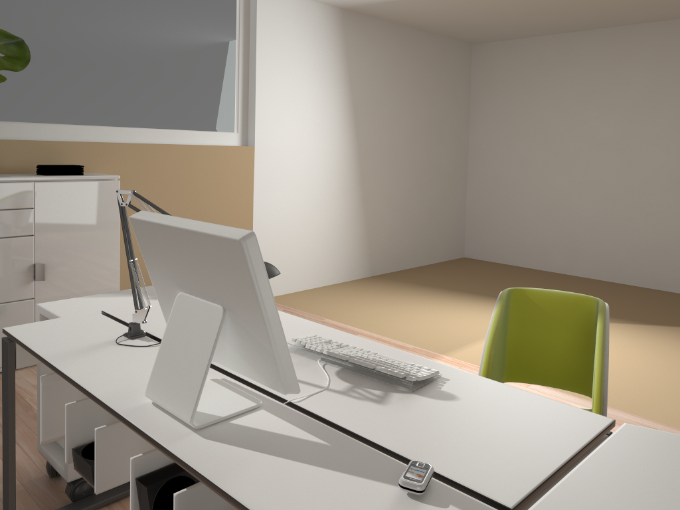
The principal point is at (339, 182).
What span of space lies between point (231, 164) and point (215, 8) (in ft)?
4.09

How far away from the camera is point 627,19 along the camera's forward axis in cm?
567

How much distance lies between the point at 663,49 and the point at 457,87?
2174 mm

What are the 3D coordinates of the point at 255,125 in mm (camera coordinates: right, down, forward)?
(-706, -480, 4871)

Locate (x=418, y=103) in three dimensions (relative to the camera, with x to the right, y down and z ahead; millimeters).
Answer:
(869, -878, 6457)

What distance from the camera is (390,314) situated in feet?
15.3

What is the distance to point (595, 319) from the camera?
1985 millimetres

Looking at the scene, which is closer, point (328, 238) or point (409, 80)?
point (328, 238)

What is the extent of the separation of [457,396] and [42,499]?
1.65m

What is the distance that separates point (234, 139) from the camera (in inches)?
191

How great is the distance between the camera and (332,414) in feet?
4.32

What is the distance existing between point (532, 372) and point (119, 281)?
2.66 m

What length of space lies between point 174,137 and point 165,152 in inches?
7.7

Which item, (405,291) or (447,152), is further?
(447,152)

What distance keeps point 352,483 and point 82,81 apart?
361 centimetres

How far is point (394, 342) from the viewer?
3959mm

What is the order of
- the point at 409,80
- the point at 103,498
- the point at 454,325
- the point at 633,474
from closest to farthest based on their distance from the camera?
1. the point at 633,474
2. the point at 103,498
3. the point at 454,325
4. the point at 409,80

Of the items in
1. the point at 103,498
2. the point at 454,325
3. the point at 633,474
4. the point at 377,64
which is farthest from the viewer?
the point at 377,64

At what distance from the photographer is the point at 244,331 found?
1.24 meters

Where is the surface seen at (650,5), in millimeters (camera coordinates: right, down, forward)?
(2724, -1554, 5129)

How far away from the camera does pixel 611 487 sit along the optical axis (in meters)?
1.05

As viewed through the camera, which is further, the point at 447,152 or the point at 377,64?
the point at 447,152

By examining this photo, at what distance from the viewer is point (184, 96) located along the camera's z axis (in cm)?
451
